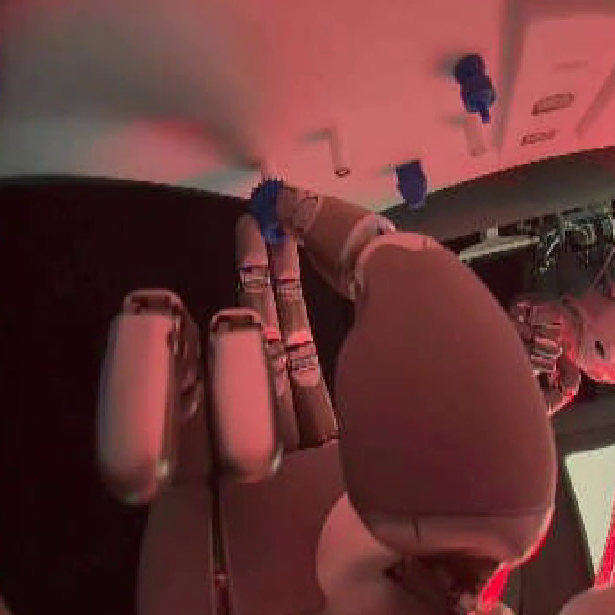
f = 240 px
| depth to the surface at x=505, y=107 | 3.0 in. |
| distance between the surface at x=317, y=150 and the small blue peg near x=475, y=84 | 3.2 in. |
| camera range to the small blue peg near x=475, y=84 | 2.4 in. |
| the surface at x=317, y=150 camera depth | 4.7 in. |
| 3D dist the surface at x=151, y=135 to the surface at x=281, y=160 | 2.7 in. |
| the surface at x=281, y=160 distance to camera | 4.8 in. |
